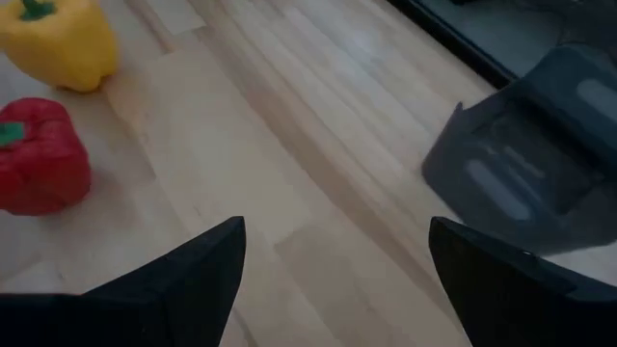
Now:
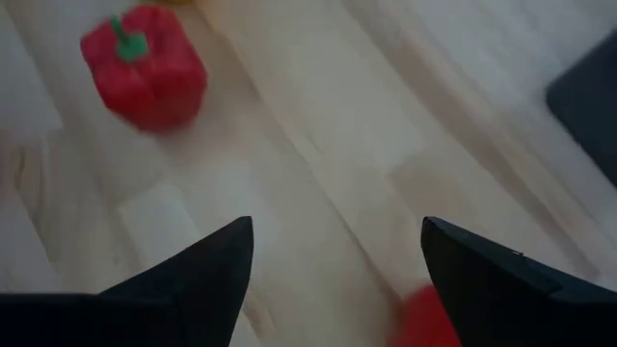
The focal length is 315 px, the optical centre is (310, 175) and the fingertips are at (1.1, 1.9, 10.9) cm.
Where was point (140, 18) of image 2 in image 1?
[22, 109]
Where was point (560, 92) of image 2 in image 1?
[431, 165]
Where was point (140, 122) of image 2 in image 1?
[12, 207]
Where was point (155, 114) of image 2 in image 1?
[29, 197]
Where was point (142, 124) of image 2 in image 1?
[15, 209]
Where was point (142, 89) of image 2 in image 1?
[8, 173]
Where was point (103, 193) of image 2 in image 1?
out of view
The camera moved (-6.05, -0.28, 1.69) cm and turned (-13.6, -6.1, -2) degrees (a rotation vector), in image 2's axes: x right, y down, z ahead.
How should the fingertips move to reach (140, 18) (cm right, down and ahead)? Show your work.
Match in image 1: (22, 109)
Lens distortion: small
Corrected for the turn = (22, 109) rotated by (13.6, 6.1, 2) degrees = (62, 25)
Parallax in x = 62 - 140 = -78 px
Pixels from centre = 62 - 310 = -248 px
Depth = (focal length × move right - pixels from centre × move ahead) / parallax = (315 × (-6.05) - (-248) × 1.69) / (-78) = (-1905.75 - (-419.12)) / (-78) = -1486.63 / (-78) = 19.1 cm
Right of the camera ≈ -10.5 cm
Down from the camera ≈ -9.6 cm
Offset = (right, down, depth) - fingertips = (-10.5, -9.6, 19.1) - (1.1, 1.9, 10.9) = (-11.6, -11.5, 8.2) cm
Between the fingers? no
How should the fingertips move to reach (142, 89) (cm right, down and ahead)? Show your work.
Match in image 1: (8, 173)
Lens distortion: small
Corrected for the turn = (8, 173) rotated by (13.6, 6.1, 2) degrees = (60, 91)
Parallax in x = 60 - 142 = -82 px
Pixels from centre = 60 - 310 = -250 px
Depth = (focal length × move right - pixels from centre × move ahead) / parallax = (315 × (-6.05) - (-250) × 1.69) / (-82) = (-1905.75 - (-422.5)) / (-82) = -1483.25 / (-82) = 18.1 cm
Right of the camera ≈ -9.8 cm
Down from the camera ≈ -5.0 cm
Offset = (right, down, depth) - fingertips = (-9.8, -5.0, 18.1) - (1.1, 1.9, 10.9) = (-10.9, -6.9, 7.2) cm
Between the fingers? no
